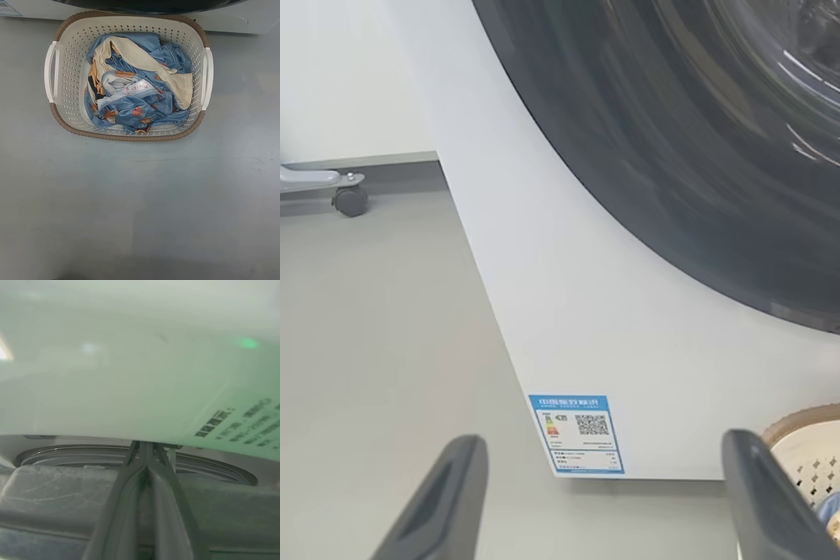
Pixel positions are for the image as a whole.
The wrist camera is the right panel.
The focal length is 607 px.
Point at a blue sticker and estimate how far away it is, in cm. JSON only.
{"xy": [578, 433], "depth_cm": 46.5}
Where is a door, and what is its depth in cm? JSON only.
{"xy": [791, 246], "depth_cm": 30.7}
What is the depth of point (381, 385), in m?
0.666
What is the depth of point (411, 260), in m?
0.836
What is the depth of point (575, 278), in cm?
37.3
